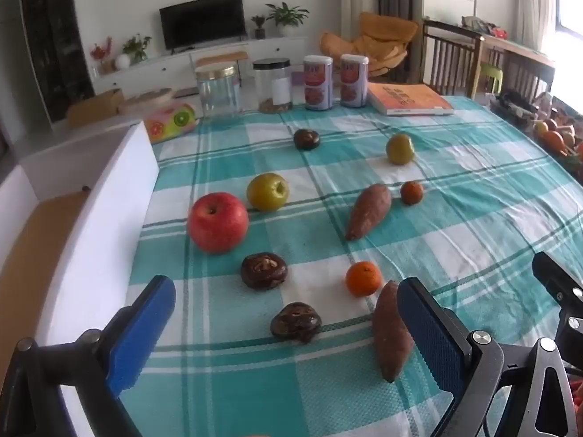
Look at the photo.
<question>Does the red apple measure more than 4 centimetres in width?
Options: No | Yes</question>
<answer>Yes</answer>
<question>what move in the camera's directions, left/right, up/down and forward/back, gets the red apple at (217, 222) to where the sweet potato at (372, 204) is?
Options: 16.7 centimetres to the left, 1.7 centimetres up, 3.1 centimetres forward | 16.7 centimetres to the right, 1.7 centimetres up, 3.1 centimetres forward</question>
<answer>16.7 centimetres to the right, 1.7 centimetres up, 3.1 centimetres forward</answer>
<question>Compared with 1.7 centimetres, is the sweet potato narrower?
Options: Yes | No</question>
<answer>No</answer>
